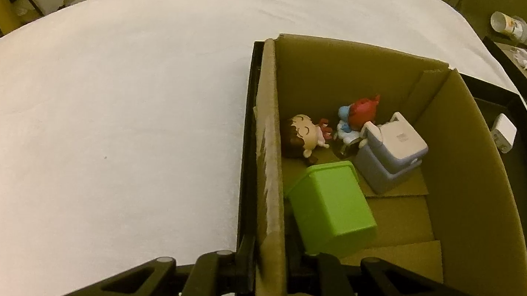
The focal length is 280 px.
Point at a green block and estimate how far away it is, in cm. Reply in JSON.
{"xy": [331, 209], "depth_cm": 16.2}
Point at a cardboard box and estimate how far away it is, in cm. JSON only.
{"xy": [468, 187], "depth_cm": 17.1}
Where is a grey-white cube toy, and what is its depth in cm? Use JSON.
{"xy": [392, 154], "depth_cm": 18.9}
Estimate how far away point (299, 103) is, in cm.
21.9
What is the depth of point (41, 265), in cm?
18.1
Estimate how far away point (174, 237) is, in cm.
20.5
